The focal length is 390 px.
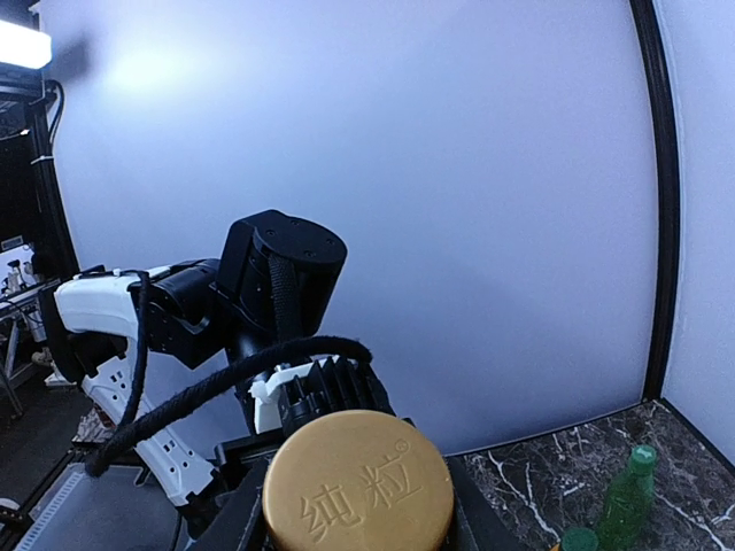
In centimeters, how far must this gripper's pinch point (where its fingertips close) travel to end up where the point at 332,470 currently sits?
2.6

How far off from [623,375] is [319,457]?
75.8cm

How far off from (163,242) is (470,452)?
2.042 feet

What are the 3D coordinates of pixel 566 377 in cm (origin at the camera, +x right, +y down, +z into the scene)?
(36.7, 17.6, 60.7)

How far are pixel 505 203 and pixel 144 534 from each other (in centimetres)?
77.1

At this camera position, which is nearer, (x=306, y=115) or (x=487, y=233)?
(x=306, y=115)

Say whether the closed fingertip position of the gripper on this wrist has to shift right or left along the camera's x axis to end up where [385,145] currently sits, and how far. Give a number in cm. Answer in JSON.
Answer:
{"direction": "right", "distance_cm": 3.8}

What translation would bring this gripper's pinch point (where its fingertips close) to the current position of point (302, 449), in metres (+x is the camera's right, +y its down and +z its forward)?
(-0.011, -0.017, -0.020)

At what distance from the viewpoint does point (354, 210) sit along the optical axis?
53.0 cm

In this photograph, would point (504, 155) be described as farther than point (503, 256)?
No

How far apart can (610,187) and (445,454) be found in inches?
20.95

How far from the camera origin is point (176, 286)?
26.0cm

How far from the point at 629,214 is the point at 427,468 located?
64.3cm

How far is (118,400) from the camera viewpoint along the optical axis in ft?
1.27

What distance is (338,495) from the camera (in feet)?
0.22

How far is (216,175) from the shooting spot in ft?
1.69

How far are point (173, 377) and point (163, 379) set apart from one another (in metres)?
0.02

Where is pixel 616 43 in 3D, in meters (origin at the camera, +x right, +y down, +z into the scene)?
(0.411, -0.370, 0.453)

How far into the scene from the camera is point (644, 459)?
30.2cm

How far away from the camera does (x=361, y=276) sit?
55.6 centimetres

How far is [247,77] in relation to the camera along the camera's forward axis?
1.567ft

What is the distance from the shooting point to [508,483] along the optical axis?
0.51 metres

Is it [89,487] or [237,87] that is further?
[89,487]

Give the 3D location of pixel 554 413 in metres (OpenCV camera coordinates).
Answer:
(0.360, 0.251, 0.628)

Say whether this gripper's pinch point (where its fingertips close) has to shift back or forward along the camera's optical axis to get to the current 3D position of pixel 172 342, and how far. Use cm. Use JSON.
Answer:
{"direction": "forward", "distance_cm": 17.4}
